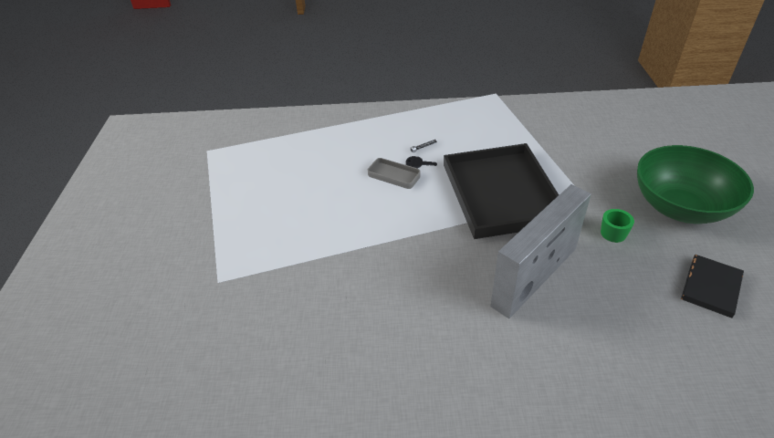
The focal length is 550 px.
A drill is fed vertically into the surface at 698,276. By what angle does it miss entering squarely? 0°
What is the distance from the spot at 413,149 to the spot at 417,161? 1 inch
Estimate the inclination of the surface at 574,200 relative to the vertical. 90°
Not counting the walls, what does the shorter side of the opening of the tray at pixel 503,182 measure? 5 inches
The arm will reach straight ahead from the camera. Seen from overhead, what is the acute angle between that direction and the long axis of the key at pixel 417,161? 76°
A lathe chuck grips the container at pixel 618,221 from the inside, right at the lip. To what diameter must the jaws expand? 1 inch
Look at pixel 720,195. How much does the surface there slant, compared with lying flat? 44°
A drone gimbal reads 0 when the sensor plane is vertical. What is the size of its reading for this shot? 44°
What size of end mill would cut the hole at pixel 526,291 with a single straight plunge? 1 inch
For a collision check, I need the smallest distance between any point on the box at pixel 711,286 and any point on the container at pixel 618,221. 3 inches
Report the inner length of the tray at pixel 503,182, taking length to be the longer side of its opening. 6 inches
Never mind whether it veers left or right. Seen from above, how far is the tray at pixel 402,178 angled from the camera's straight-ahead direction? 59°
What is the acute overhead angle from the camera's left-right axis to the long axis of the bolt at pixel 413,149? 29°
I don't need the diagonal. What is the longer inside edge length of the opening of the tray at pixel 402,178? 3 inches
